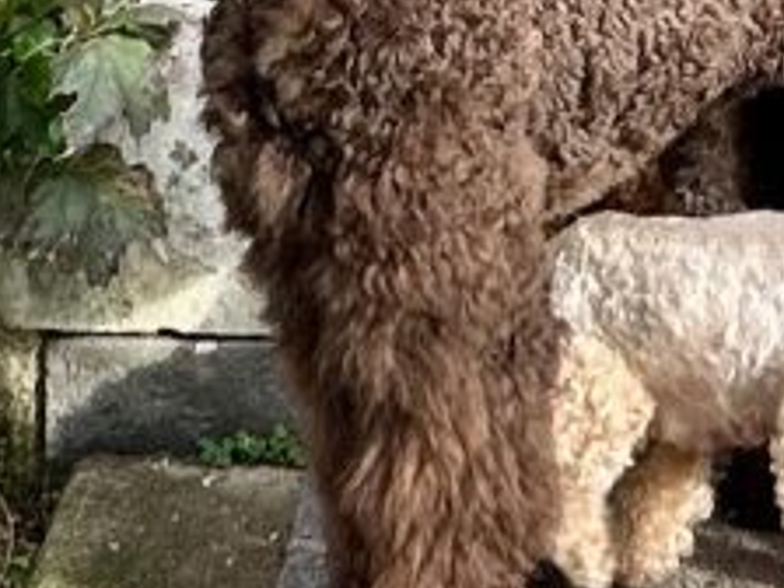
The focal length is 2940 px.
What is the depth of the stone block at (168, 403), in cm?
446.9
